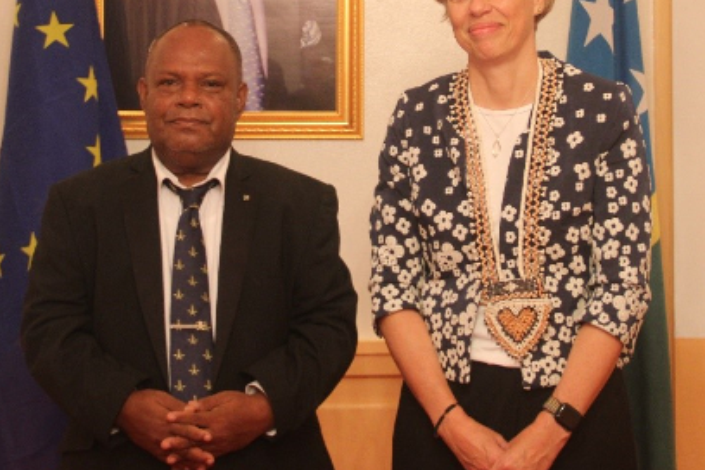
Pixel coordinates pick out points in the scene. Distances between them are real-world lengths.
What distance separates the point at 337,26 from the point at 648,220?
1426 millimetres

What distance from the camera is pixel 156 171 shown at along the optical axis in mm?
2179

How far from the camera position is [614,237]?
2134 mm

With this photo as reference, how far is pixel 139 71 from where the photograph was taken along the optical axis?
334 centimetres

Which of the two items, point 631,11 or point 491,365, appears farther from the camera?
point 631,11

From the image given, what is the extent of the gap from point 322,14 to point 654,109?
38.6 inches

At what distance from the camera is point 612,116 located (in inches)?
86.1

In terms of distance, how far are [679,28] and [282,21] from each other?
1.11m

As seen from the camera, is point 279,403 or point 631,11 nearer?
point 279,403

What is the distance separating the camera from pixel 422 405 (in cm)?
215

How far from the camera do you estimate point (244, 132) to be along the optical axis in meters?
3.31

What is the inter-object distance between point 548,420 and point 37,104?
5.62 feet

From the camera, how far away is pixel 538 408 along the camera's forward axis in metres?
2.10

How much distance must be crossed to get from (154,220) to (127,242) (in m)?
0.06

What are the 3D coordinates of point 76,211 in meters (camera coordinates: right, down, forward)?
(-0.50, -0.04, 2.14)

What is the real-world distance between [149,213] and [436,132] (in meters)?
0.56

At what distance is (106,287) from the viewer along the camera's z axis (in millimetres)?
2113

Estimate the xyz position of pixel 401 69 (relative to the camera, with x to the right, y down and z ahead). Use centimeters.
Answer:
(14, -47, 335)

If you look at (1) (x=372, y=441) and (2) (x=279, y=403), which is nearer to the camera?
(2) (x=279, y=403)

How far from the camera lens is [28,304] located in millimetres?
2144

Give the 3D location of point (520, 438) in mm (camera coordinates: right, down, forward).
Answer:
(292, 351, 2049)
